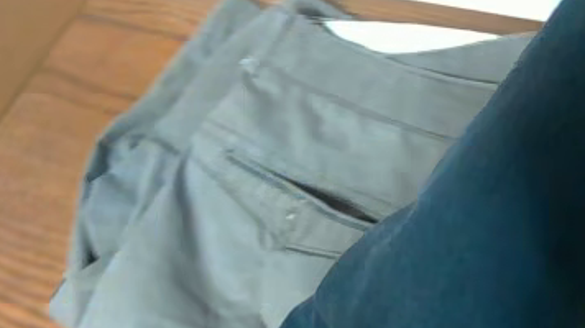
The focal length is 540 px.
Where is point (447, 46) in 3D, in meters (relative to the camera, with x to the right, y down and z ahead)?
(0.094, -0.071, 0.314)

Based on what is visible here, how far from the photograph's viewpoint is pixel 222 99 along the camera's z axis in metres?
0.36

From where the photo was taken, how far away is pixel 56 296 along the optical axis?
0.34m

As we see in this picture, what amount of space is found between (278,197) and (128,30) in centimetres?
25.7

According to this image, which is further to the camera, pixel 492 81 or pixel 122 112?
pixel 122 112

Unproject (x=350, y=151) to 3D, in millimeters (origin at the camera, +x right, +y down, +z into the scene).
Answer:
(35, -7, 309)

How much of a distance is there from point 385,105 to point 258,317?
0.14 m

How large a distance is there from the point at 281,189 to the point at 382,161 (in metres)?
0.06

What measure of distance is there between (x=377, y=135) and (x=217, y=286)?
0.412 ft

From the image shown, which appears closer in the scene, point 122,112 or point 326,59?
point 326,59

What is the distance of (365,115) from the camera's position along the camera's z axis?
12.43 inches

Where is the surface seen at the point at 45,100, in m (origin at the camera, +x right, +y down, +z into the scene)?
(-0.205, -0.053, 0.482)

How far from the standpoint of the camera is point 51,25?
508mm

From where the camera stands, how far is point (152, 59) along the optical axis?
18.01 inches

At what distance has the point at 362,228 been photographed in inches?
11.27

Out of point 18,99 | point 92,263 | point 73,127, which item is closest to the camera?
point 92,263

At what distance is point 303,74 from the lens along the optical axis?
1.115 ft

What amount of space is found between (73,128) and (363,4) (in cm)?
25.1

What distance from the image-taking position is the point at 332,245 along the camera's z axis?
0.953ft

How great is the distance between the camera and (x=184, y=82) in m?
0.40

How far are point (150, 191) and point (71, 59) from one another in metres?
0.20

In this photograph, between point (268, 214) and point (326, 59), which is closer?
point (268, 214)

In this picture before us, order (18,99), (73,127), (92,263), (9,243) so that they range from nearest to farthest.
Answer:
(92,263) < (9,243) < (73,127) < (18,99)
